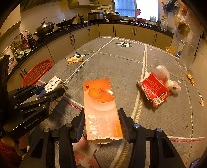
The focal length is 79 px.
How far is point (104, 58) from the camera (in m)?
0.285
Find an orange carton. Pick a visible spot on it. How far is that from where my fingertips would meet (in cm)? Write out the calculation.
Where the fingertips would meet: at (102, 111), depth: about 12.9 cm
Orange carton: at (101, 107), depth: about 10.9 cm
Ahead = object depth - fingertip depth = 10.9 - 12.9 = -2.0 cm
Right of the fingertips: about -0.2 cm
Down from the fingertips: about -1.1 cm
Total distance = sqrt(ahead^2 + right^2 + down^2) = sqrt((-2.0)^2 + (-0.2)^2 + (-1.1)^2) = 2.3 cm
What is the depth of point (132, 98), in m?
0.175
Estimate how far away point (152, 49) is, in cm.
35.1
